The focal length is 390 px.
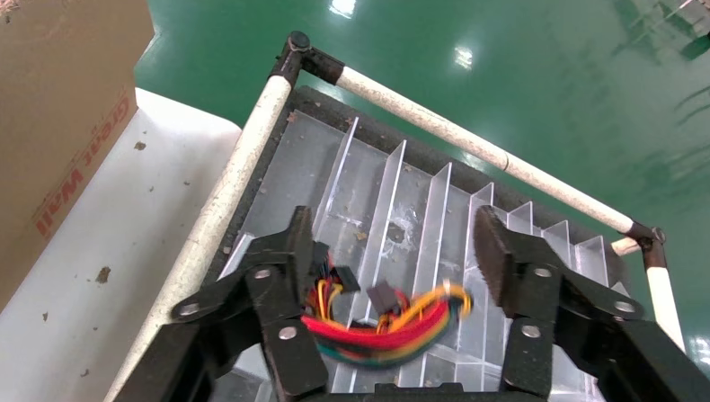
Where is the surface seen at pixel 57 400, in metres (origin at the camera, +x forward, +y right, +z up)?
(0.395, -0.298, -0.200)

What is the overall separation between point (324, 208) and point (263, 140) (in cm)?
11.7

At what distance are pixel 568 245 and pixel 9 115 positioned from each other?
671mm

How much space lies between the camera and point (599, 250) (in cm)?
61.0

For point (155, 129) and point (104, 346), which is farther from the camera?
point (155, 129)

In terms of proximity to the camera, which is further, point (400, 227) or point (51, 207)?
point (400, 227)

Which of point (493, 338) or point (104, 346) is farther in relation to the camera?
point (493, 338)

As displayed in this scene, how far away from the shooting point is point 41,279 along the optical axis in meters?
0.431

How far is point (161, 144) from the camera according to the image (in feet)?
1.814

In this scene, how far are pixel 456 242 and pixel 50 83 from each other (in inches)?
19.03

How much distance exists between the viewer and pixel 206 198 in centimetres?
54.8

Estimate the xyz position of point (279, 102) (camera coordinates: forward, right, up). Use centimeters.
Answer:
(45.0, -8.5, 11.2)

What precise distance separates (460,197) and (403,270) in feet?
0.523

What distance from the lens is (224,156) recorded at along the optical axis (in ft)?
1.916

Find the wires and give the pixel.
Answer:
[388, 317]

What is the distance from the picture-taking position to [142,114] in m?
0.560

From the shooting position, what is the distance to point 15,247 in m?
0.362

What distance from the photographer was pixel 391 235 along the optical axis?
20.72 inches
